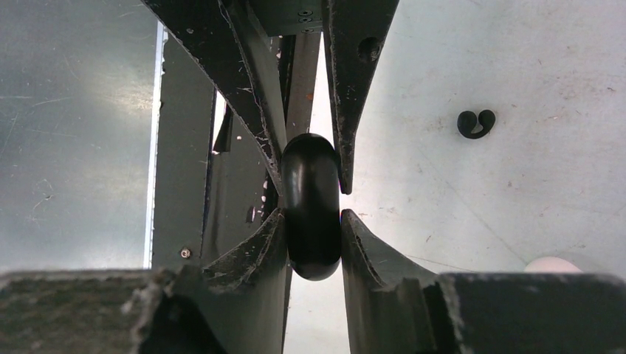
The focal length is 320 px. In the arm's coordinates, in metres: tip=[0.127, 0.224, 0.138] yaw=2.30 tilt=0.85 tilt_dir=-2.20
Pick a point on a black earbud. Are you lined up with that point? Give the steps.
Black earbud: pixel (466, 122)
Spot straight below the gripper: (314, 215)
Gap right in the picture ≈ 0.089 m
Gap up in the picture ≈ 0.053 m
Picture right, in the arm's axes = (cos(yaw), sin(yaw)) = (cos(2.30), sin(2.30)) = (-0.666, 0.746)
Picture up, in the arm's axes = (-sin(yaw), cos(yaw)) = (-0.746, -0.666)
Move = gap right × picture right + gap up × picture up = 0.089 × (-0.666, 0.746) + 0.053 × (-0.746, -0.666) = (-0.099, 0.031) m
Goal = tip + move = (0.127, 0.224) + (-0.099, 0.031) = (0.028, 0.255) m
Length of the move = √((-0.099)² + 0.031²) = 0.104 m
Lined up (within 0.02 m)? 0.104 ≥ 0.02, so no
